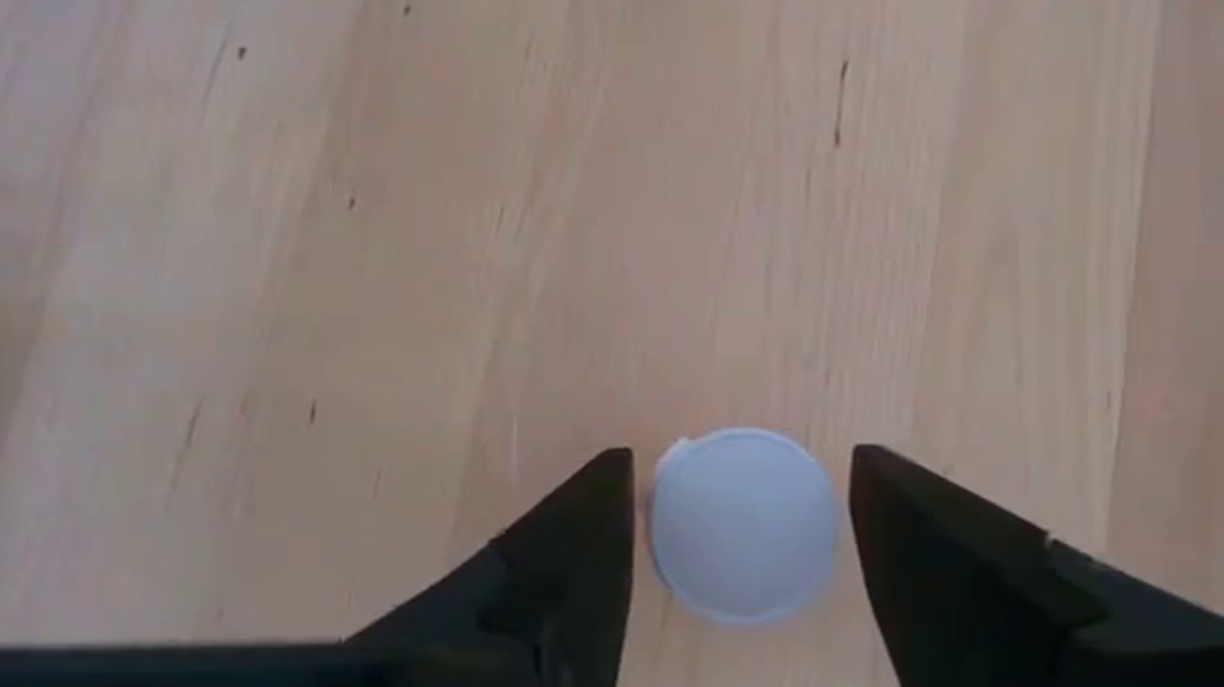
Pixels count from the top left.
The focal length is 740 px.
Q1. What is the depth value of the round white cap?
A1. 10.3 cm

Q2. Would you mind estimating how wide the round white cap is?
A2. 2.6 cm

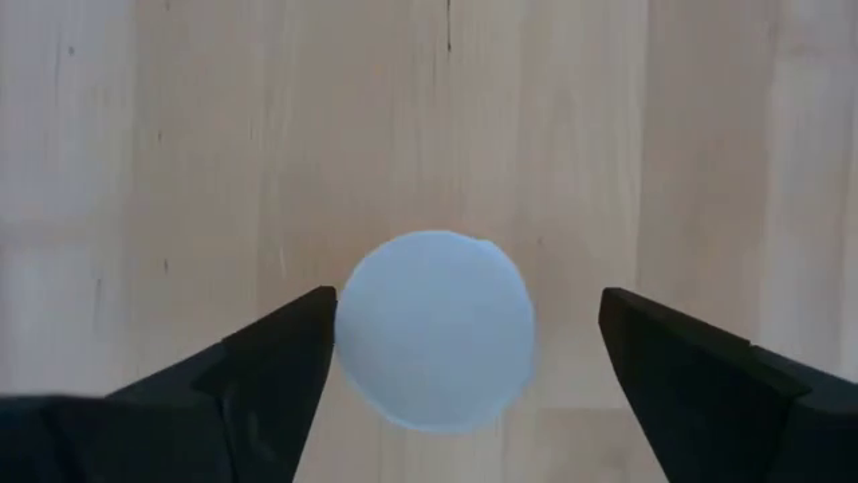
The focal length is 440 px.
Q3. What is the depth value of the white cap?
A3. 9.4 cm

Q4. Would you mind estimating how wide the white cap is?
A4. 4.4 cm

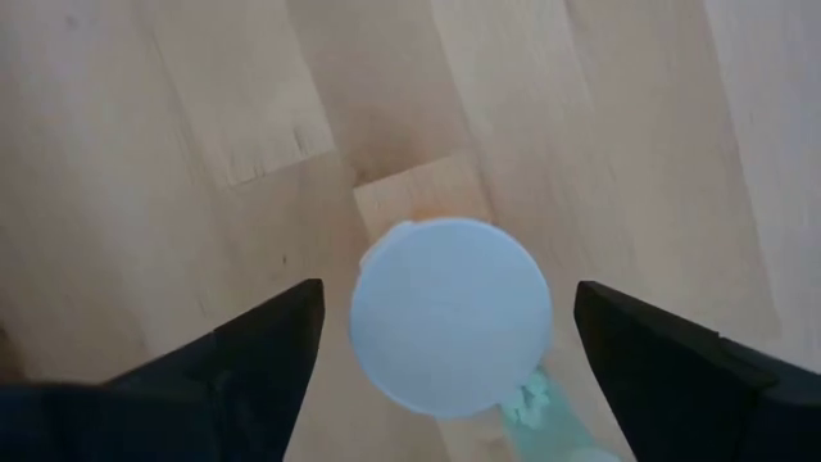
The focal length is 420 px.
Q5. What is the depth value of the white-capped bottle?
A5. 8.9 cm

Q6. Would you mind estimating how wide the white-capped bottle is?
A6. 4.3 cm

